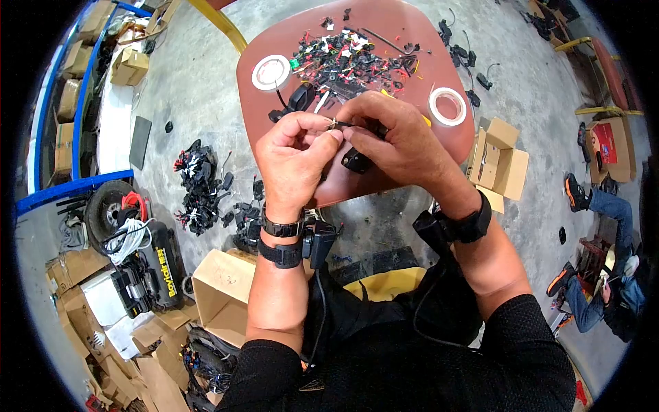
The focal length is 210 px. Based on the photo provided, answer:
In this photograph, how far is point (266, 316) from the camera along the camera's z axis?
27.1 centimetres

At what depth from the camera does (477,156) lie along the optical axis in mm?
555

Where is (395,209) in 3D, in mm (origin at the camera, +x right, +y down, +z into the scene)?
(229, -1, 772)

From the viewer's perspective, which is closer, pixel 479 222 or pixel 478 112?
pixel 479 222

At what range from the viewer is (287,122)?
0.198 metres

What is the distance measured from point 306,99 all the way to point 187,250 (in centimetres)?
115.0

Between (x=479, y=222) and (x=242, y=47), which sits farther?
(x=242, y=47)

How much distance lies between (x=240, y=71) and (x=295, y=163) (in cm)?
28.5

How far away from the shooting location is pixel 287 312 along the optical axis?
276 millimetres

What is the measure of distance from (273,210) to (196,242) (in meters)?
1.007

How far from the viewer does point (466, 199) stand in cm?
20.3

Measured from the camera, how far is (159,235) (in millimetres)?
794

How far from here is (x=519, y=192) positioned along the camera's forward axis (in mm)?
558

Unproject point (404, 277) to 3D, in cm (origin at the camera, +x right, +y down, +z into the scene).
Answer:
(19.2, 18.8, 53.9)

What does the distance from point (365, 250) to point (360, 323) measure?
1.380 feet

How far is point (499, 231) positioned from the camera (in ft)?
0.693

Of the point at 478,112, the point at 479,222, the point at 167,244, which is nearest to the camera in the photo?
the point at 479,222

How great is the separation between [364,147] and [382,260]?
603 millimetres

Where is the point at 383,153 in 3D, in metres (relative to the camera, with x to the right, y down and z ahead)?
(0.049, -0.056, 0.203)

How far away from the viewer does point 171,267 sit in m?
0.891

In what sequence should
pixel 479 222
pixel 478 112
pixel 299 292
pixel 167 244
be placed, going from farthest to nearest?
pixel 167 244 > pixel 478 112 > pixel 299 292 > pixel 479 222

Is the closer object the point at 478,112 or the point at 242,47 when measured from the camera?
the point at 242,47

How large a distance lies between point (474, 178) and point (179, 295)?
1.559 metres
